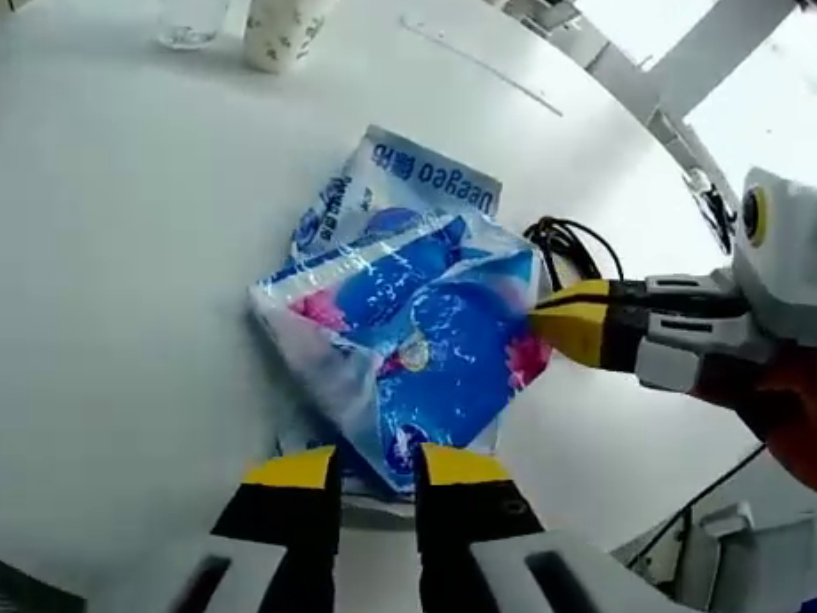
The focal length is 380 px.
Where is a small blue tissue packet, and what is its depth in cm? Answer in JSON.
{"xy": [396, 326], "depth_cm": 16.2}
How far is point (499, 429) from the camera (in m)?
0.186
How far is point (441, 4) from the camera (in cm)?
55.4
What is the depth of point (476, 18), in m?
0.608
